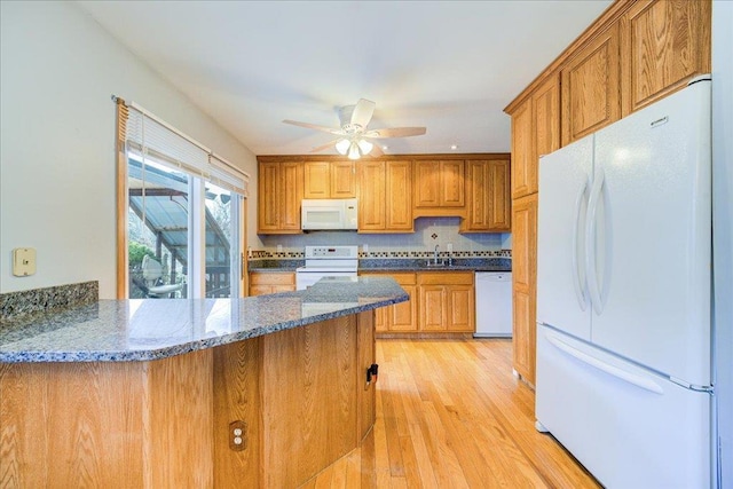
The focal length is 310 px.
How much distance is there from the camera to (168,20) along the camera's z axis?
5.40ft

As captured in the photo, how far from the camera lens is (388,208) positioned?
13.8 ft

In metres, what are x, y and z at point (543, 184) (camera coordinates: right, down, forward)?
(1.07, -0.36, 1.90)

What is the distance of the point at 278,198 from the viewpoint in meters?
4.21

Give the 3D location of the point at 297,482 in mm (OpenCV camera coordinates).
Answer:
(-324, 1114, 1462)

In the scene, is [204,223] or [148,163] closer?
[148,163]

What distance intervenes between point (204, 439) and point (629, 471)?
168 centimetres

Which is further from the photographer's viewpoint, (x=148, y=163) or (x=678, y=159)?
(x=148, y=163)

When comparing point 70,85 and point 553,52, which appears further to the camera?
point 553,52

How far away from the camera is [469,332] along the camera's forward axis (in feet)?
12.9

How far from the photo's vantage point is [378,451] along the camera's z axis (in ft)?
5.70

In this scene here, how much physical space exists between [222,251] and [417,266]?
8.24 feet

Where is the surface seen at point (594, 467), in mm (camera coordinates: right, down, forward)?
(1068, 1044, 1462)

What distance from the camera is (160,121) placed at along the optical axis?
208cm

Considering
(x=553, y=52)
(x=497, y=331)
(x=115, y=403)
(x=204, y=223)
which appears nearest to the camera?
(x=115, y=403)

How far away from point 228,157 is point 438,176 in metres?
2.57

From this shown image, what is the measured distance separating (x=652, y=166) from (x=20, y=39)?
8.35ft

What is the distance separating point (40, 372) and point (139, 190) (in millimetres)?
1371

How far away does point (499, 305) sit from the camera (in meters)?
3.88

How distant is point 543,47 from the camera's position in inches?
75.6

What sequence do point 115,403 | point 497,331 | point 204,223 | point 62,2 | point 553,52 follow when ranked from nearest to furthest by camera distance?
point 115,403, point 62,2, point 553,52, point 204,223, point 497,331

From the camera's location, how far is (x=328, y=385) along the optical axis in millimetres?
1585

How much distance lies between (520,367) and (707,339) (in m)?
1.75
